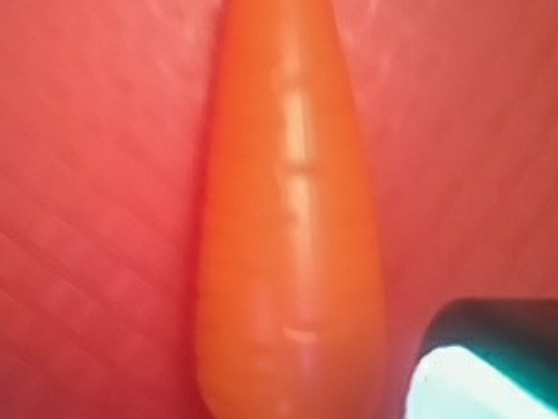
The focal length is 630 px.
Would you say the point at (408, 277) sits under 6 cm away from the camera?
no
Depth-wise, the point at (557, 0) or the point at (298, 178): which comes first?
the point at (298, 178)
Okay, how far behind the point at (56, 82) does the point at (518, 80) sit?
2.0 cm
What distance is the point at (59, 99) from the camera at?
12.5 cm
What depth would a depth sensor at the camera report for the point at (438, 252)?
14.2 cm
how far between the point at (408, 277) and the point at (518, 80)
5.0 cm
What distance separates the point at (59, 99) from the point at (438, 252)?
8.6 cm
